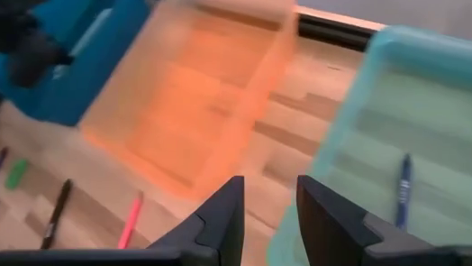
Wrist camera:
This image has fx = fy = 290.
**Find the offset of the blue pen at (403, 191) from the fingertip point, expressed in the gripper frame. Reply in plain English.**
The fingertips need to go 142 mm right, 93 mm down and 151 mm forward.

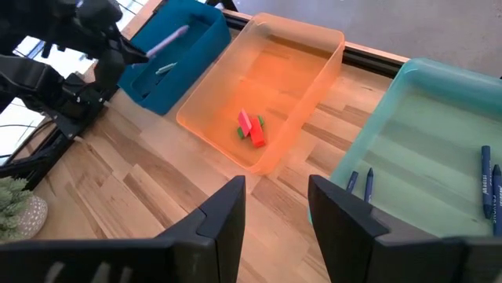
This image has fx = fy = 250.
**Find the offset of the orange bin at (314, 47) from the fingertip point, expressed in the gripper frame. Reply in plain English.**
The fingertips need to go 94 mm right, 54 mm up and 387 mm forward.

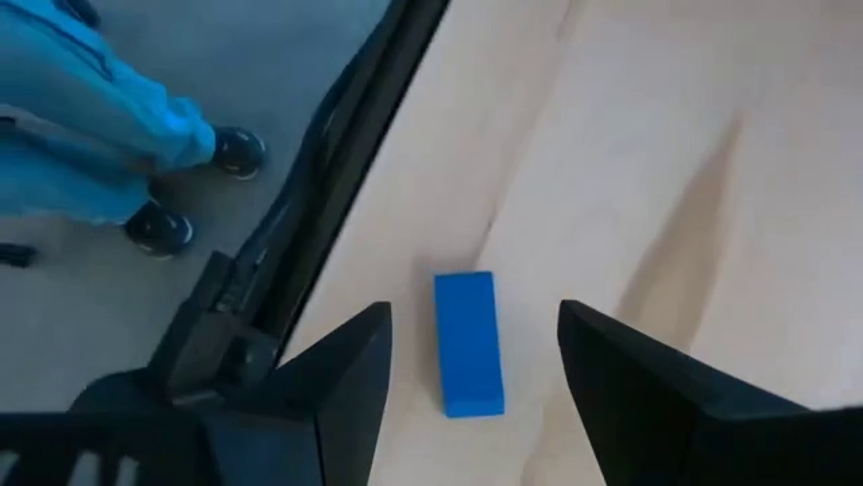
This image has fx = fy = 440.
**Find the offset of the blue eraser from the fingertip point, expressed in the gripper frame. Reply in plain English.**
The fingertips need to go 0 mm left, 30 mm down and 35 mm forward.

